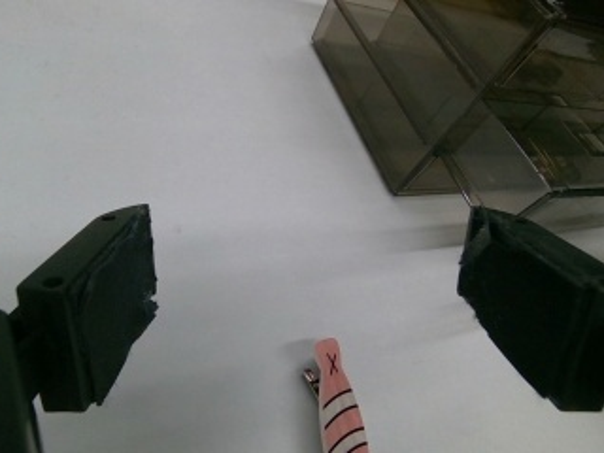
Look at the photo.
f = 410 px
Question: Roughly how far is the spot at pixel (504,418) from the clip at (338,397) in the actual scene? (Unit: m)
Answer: 0.082

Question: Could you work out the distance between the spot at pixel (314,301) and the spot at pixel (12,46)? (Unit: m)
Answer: 0.179

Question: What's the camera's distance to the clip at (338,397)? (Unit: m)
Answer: 0.137

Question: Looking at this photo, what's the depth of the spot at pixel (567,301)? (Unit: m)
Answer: 0.072

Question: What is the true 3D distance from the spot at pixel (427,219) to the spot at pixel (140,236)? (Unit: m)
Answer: 0.170

